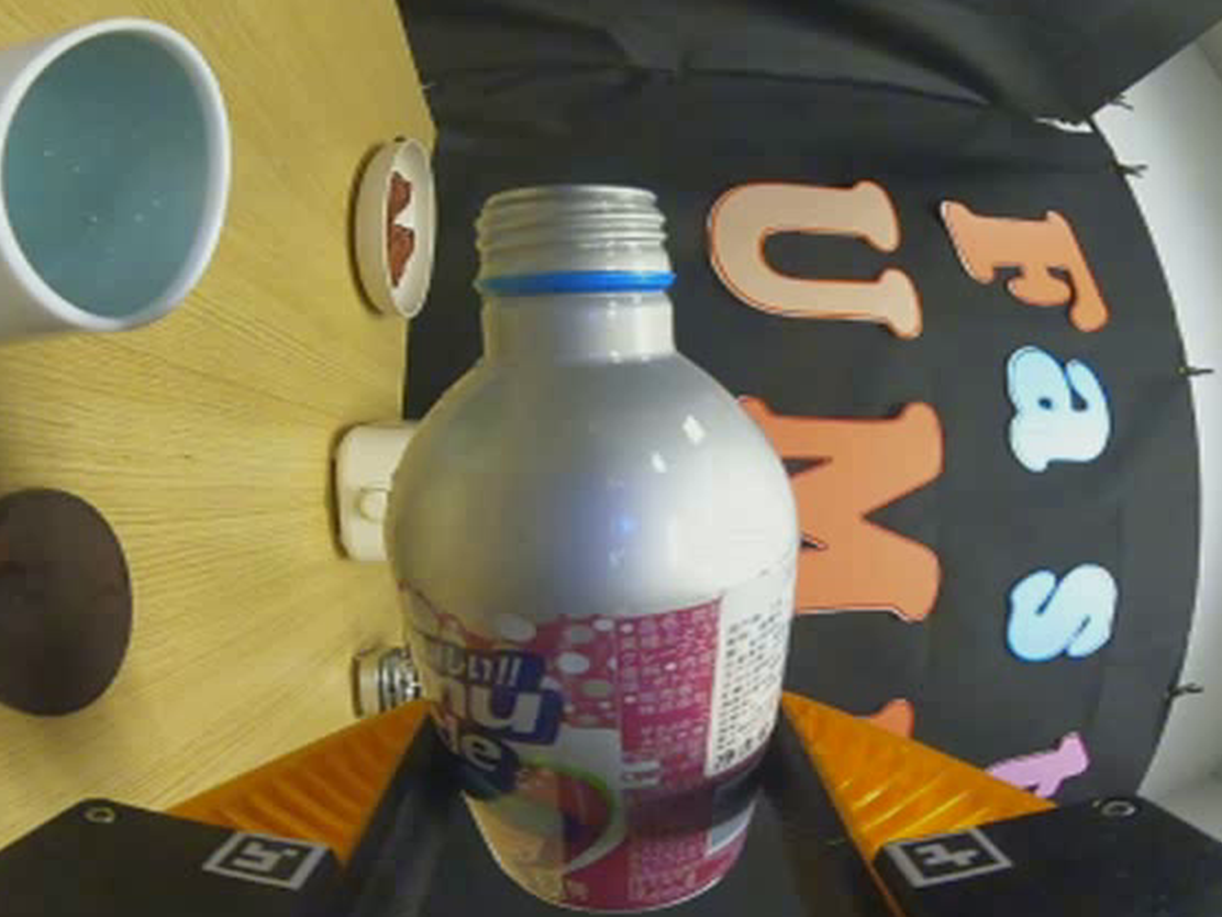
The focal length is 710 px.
Say the depth of the bottle located at column 594, row 509. Use m. Answer in a sentence. It's about 0.091 m away.
What's the actual width across the bottle located at column 594, row 509? Use m. Answer in a sentence. I'd put it at 0.062 m.
